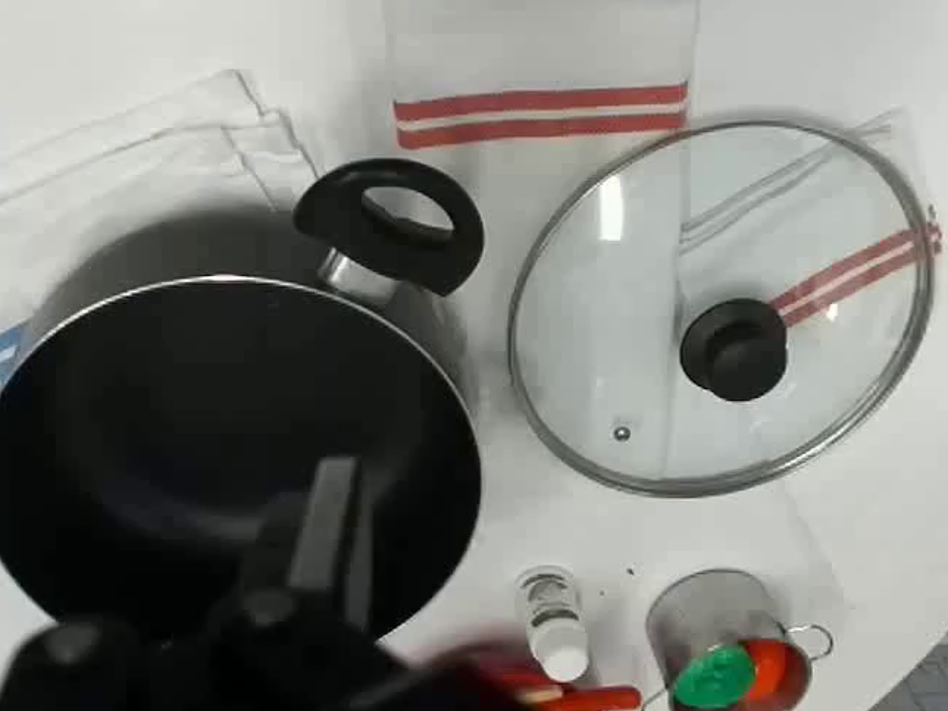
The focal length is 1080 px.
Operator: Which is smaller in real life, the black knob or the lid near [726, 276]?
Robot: black knob
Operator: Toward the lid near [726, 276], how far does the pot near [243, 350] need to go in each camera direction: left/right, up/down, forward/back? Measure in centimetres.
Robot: right 27.4, up 4.3, forward 1.7
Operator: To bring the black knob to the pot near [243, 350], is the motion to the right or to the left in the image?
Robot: left
